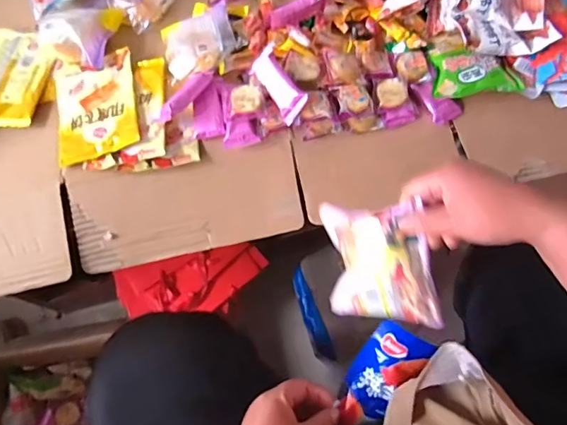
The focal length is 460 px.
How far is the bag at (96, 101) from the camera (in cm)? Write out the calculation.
Endpoints: (128, 48), (61, 167)
True size ≈ 17.6 cm
Size in pixels = √((128 - 61)² + (167 - 48)²) = 137 px
Depth = focal length × true size / size in pixels = 460 × 17.6 / 137 = 59.1 cm
